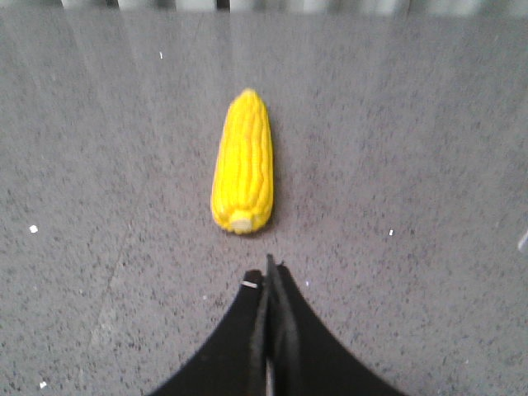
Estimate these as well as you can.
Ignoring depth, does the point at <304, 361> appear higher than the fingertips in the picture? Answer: No
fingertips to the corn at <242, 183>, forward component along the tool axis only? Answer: Approx. 201 millimeters
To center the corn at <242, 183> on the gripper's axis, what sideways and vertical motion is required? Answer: Left: 19 millimeters; down: 37 millimeters
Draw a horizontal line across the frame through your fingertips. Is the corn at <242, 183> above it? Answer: Yes
